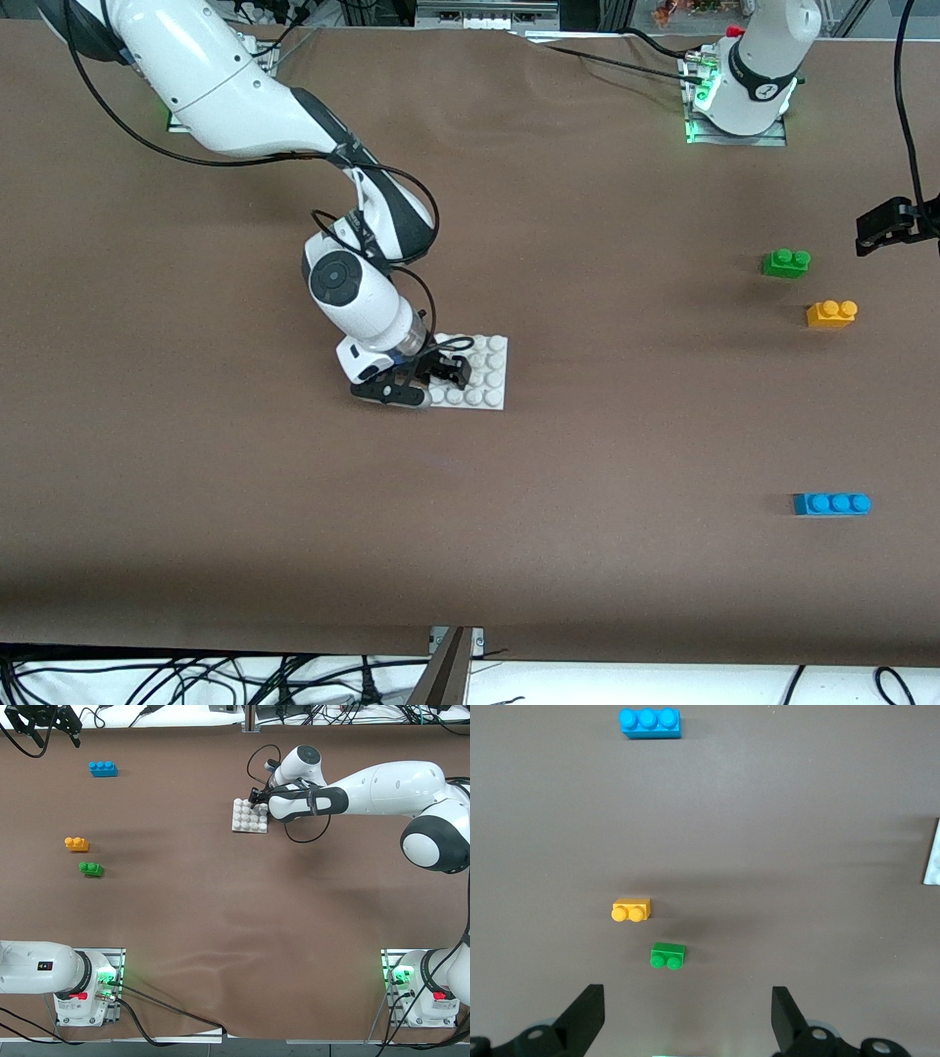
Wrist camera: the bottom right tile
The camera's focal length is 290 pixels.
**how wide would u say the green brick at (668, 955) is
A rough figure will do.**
6 cm

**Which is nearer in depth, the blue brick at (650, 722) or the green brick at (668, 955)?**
the blue brick

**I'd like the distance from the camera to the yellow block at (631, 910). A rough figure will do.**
53 cm

